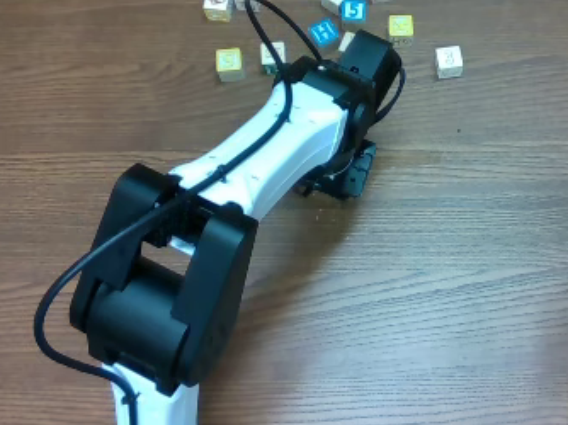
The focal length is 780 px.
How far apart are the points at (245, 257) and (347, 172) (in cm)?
34.5
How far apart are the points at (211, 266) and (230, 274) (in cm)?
1.3
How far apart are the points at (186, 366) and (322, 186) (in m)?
0.36
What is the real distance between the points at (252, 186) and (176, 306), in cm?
9.3
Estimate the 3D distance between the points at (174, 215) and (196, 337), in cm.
8.3
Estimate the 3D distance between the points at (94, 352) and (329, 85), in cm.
27.2
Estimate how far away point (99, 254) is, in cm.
49.2
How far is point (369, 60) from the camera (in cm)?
73.1
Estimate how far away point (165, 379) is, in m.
0.50
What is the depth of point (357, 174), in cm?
83.0
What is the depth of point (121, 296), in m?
0.49
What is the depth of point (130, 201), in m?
0.48
